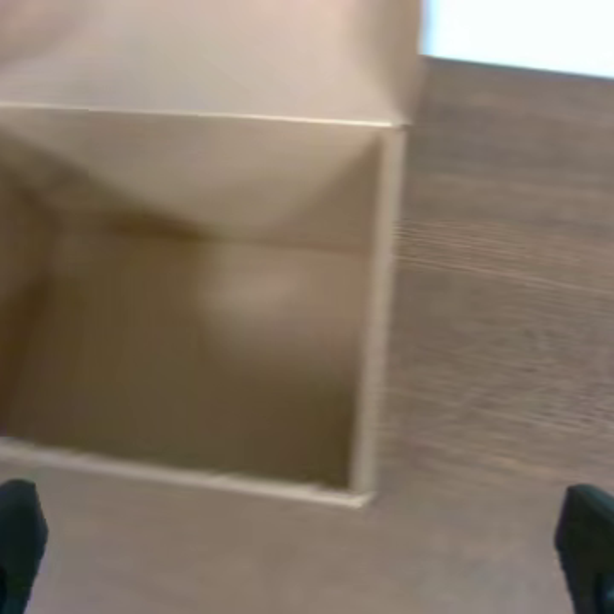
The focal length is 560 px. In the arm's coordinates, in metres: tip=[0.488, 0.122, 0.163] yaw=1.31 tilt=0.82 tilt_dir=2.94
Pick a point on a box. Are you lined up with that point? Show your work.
Box: at (188, 359)
Spot straight below the gripper: (326, 524)
Gap right in the picture ~ -0.071 m
Gap up in the picture ~ 0.079 m
Picture right, in the arm's axes = (cos(yaw), sin(yaw)) = (cos(1.31), sin(1.31)) = (0.258, 0.966)
Picture up, in the arm's axes = (-sin(yaw), cos(yaw)) = (-0.966, 0.258)
Move = gap right * picture right + gap up * picture up = -0.071 * (0.258, 0.966) + 0.079 * (-0.966, 0.258) = (-0.095, -0.048) m
Target = tip + move = (0.488, 0.122) + (-0.095, -0.048) = (0.393, 0.074) m
Distance to move = sqrt((-0.095)**2 + (-0.048)**2) = 0.106 m
Lined up (within 0.02 m)? 0.106 >= 0.02, so no
